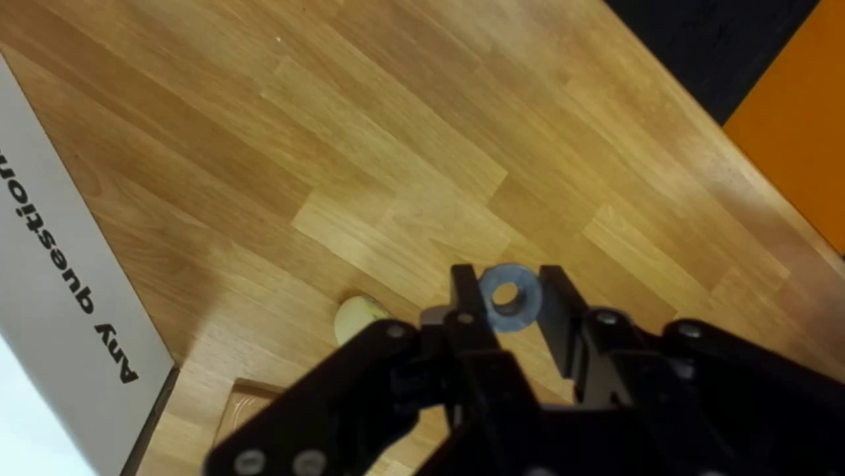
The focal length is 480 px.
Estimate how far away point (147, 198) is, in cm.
27.6
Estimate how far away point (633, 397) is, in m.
0.090
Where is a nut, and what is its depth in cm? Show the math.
Pixel: (531, 299)
Endpoints: (505, 264), (519, 331)
Span in pixels = √((519 - 505)² + (331 - 264)²) = 68 px
Physical span ≈ 2.4 cm
Depth = focal length · physical span / span in pixels = 480 · 2.4 / 68 = 16.9 cm
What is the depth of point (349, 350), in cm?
11.2
